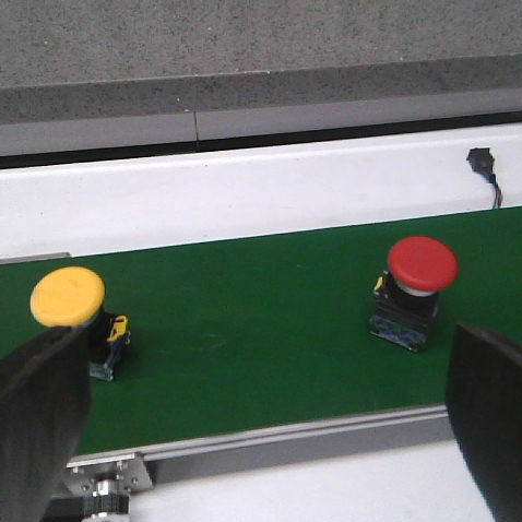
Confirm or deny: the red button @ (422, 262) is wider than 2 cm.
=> Yes.
